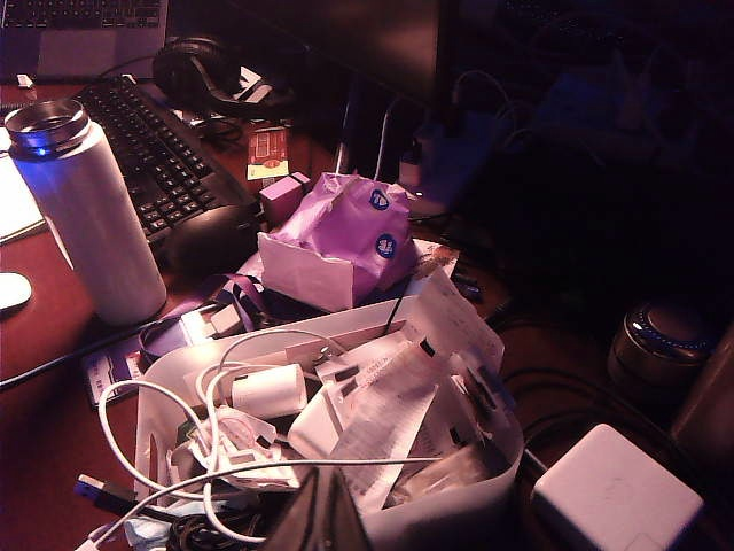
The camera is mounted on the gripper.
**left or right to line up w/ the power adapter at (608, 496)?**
Right, judging by the image.

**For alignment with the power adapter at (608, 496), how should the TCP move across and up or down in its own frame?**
Move 15.6 cm right and 21.6 cm down.

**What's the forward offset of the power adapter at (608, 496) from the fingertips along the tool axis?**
Close to 15.3 cm.

